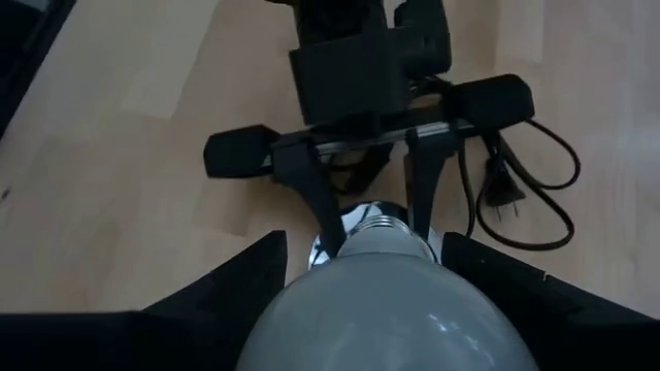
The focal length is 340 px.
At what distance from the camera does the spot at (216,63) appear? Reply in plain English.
Seen from the camera, the spot at (216,63) lies at a depth of 280 mm.

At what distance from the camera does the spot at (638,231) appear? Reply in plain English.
Seen from the camera, the spot at (638,231) lies at a depth of 264 mm.

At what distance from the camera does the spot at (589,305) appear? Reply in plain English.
Seen from the camera, the spot at (589,305) lies at a depth of 61 mm.

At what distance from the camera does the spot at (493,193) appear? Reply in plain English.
Seen from the camera, the spot at (493,193) lies at a depth of 259 mm.

